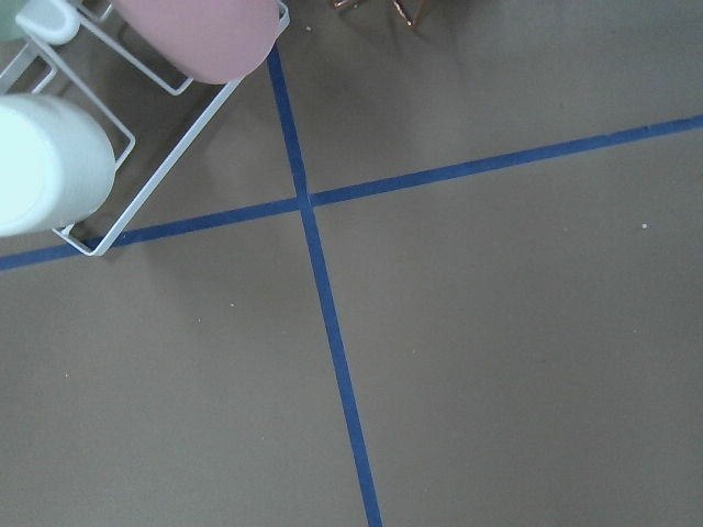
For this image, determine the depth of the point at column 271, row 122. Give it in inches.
It's roughly 14.7 inches from the lens.
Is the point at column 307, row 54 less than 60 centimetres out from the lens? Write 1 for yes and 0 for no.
1
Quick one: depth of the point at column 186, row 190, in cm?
Looks like 36.8 centimetres.
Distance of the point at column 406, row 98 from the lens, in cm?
Approximately 37.8 centimetres.
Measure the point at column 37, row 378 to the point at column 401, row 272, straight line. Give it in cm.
About 26.9 centimetres, straight-line.
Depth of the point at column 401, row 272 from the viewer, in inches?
Estimated at 14.8 inches.
